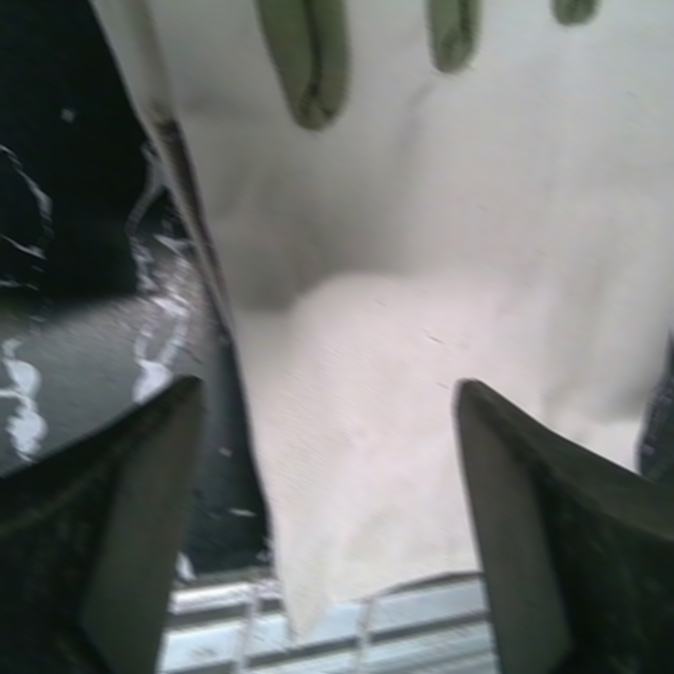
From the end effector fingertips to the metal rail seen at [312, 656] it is 7 inches.
